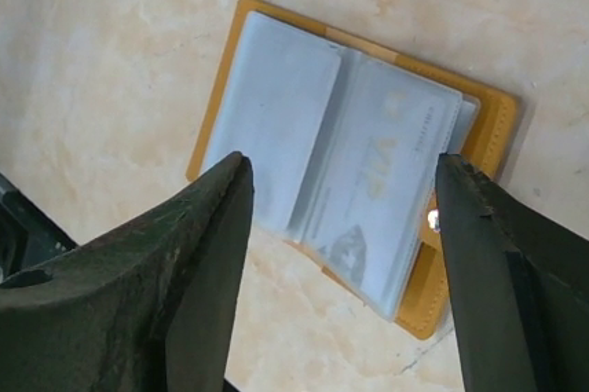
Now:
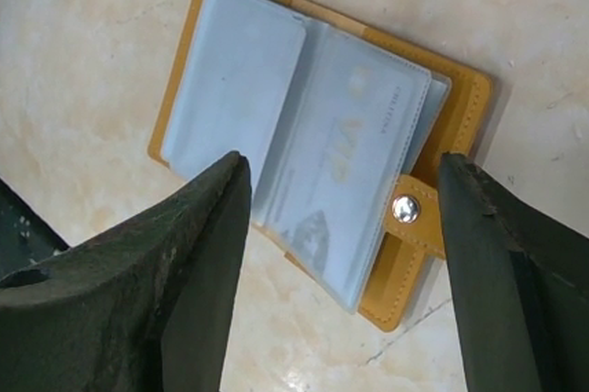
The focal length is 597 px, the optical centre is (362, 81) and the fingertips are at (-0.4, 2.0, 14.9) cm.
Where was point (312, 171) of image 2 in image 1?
[348, 189]
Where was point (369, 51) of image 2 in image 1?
[401, 76]
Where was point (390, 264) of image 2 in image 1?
[424, 274]
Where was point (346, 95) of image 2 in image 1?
[380, 117]
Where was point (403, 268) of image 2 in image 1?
[437, 278]
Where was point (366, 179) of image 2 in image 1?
[401, 194]
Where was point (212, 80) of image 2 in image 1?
[251, 106]
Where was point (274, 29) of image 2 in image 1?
[310, 57]
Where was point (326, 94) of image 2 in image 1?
[361, 116]
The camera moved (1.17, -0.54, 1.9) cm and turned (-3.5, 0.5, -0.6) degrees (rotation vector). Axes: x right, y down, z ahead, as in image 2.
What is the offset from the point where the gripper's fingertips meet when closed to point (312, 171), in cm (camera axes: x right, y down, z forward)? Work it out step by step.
In image 1: (348, 189)
Lens distortion: small
With the camera's turn undone = (348, 189) rotated by (3.5, -0.5, 0.6) degrees = (342, 152)
Disparity in x = 342 - 312 = 30 px
Pixels from centre = 342 - 362 = -20 px
Depth = (focal length × move right - pixels from centre × move ahead) / disparity = (597 × 1.17 - (-20) × 1.9) / 30 = (698.49 - (-38)) / 30 = 736.49 / 30 = 24.5 cm
Right of the camera = (x - centre x) × depth / focal length = (312 - 362) × 24.5 / 597 = -2.1 cm
Down from the camera = (y - centre y) × depth / focal length = (171 - 81) × 24.5 / 597 = 3.7 cm
From the fingertips = (right, down, depth) - fingertips = (-2.1, 3.7, 24.5) - (-0.4, 2.0, 14.9) = (-1.7, 1.7, 9.6) cm
If I closed now, would that point be between the fingertips? no
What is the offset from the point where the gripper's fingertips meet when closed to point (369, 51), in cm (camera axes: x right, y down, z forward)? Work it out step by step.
In image 1: (401, 76)
Lens distortion: small
With the camera's turn undone = (401, 76) rotated by (3.5, -0.5, 0.6) degrees = (396, 40)
Disparity in x = 396 - 369 = 27 px
Pixels from centre = 396 - 362 = 34 px
Depth = (focal length × move right - pixels from centre × move ahead) / disparity = (597 × 1.17 - 34 × 1.9) / 27 = (698.49 - 64.6) / 27 = 633.89 / 27 = 23.5 cm
Right of the camera = (x - centre x) × depth / focal length = (369 - 362) × 23.5 / 597 = 0.3 cm
Down from the camera = (y - centre y) × depth / focal length = (51 - 81) × 23.5 / 597 = -1.2 cm
From the fingertips = (right, down, depth) - fingertips = (0.3, -1.2, 23.5) - (-0.4, 2.0, 14.9) = (0.7, -3.2, 8.6) cm
If I closed now, would that point be between the fingertips? no
